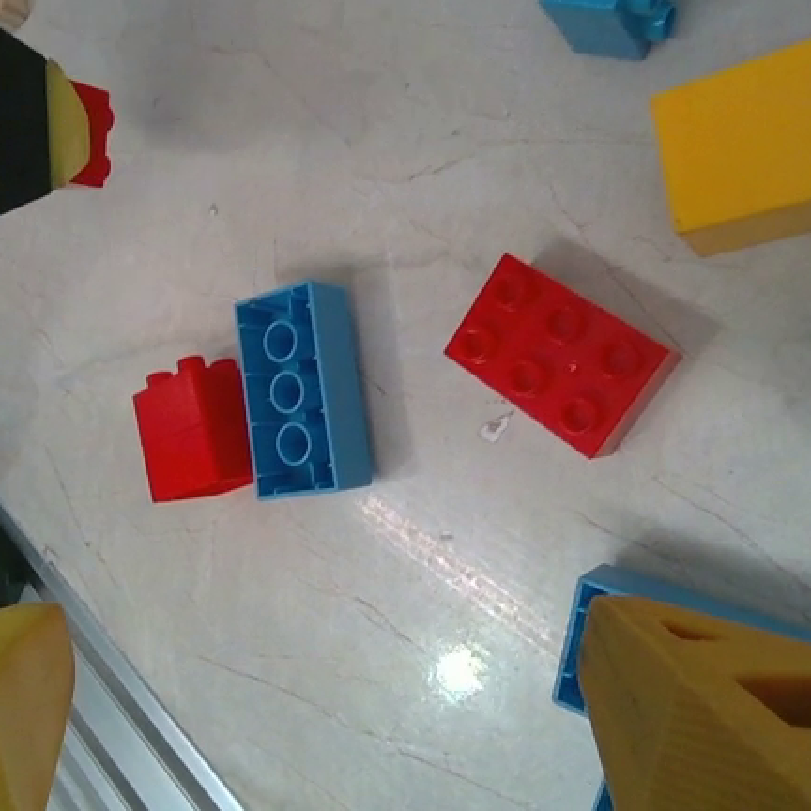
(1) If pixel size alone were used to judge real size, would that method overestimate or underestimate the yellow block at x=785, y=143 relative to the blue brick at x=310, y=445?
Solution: overestimate
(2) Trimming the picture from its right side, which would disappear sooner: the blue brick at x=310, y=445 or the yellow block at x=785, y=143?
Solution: the yellow block
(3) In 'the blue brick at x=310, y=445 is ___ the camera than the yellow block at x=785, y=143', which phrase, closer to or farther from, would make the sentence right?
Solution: farther from
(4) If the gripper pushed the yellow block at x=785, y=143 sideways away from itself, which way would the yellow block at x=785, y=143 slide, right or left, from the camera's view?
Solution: right
